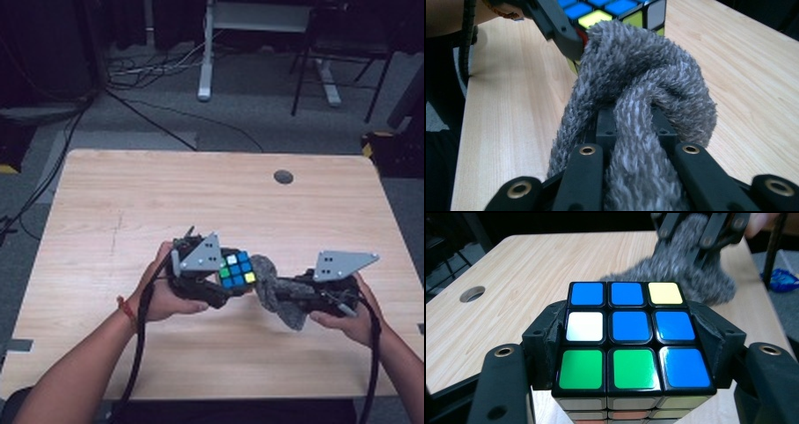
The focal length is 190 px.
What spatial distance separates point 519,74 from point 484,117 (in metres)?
0.09

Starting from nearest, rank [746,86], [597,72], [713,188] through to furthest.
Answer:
[713,188], [597,72], [746,86]

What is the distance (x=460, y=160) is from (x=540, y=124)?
0.09 meters

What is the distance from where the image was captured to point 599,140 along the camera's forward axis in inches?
3.02

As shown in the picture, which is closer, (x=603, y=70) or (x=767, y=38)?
(x=603, y=70)

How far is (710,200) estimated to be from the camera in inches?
1.93

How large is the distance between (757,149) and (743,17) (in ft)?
1.23

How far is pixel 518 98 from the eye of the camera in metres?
0.26

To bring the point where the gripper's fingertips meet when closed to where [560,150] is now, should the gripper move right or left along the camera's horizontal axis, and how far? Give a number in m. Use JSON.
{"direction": "left", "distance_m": 0.033}

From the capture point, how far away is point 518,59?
1.061 feet

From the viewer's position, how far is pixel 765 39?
0.39m

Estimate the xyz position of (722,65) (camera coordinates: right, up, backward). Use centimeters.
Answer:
(18.9, 6.8, -32.4)

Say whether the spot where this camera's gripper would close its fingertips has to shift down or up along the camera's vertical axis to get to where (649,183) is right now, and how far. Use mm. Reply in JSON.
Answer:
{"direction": "down", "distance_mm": 18}

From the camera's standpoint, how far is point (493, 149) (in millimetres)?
212

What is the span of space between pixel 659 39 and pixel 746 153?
0.654 feet

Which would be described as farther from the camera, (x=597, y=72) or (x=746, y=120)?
(x=746, y=120)

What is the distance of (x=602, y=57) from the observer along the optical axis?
8.3cm

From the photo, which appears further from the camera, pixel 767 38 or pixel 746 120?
pixel 767 38

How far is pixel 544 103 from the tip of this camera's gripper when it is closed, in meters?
0.18

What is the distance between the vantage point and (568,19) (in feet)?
0.34

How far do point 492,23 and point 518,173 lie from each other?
359 mm

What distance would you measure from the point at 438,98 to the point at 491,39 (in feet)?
0.56

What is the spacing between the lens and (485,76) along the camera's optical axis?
293 millimetres

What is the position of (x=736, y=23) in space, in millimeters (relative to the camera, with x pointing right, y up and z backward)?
(280, 185, -428)

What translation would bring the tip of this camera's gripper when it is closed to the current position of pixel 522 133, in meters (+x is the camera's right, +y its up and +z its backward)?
(-0.116, -0.027, -0.115)

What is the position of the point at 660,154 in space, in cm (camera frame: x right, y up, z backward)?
(1.8, -1.8, -7.0)

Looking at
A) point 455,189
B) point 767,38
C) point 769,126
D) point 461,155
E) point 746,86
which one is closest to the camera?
point 455,189
